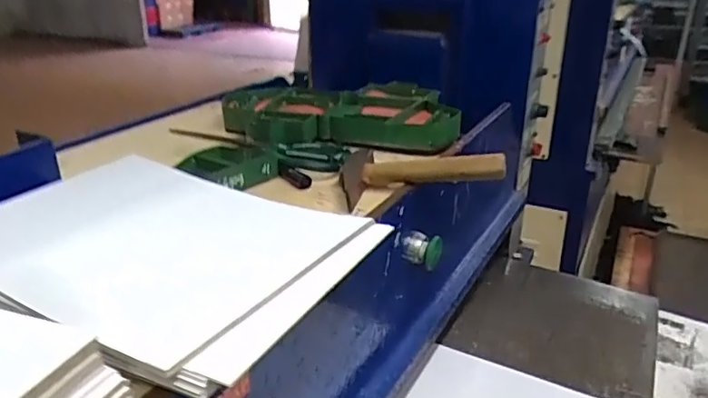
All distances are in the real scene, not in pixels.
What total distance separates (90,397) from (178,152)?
17.86 inches

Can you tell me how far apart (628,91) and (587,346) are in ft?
5.702

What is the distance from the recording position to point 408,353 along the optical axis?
633 millimetres

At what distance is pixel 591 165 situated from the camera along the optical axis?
1.646 m

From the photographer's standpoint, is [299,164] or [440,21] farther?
[440,21]

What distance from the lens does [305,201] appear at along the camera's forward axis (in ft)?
1.917

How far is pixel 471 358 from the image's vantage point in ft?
2.644

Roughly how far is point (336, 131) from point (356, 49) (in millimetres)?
499

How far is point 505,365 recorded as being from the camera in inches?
31.68

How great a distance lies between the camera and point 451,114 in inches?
26.81

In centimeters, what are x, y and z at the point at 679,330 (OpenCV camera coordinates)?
(54.5, 22.0, 93.9)

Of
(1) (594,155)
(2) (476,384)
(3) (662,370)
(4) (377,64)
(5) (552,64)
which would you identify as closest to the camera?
(2) (476,384)

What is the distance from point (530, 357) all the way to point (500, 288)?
17.0cm

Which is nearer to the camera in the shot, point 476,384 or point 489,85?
point 476,384

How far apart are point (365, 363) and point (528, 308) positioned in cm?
45.7

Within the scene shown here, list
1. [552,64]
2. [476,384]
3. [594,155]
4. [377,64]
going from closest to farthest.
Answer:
1. [476,384]
2. [377,64]
3. [552,64]
4. [594,155]

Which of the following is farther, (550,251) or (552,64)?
(550,251)

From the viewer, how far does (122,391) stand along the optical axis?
266 millimetres

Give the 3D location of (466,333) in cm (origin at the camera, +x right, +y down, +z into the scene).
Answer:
(17.1, 20.6, 85.5)

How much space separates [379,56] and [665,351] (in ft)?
2.458

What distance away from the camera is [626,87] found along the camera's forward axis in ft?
7.447

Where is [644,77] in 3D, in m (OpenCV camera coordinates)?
(1.218, -0.509, 2.354)

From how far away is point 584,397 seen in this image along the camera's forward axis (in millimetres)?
741
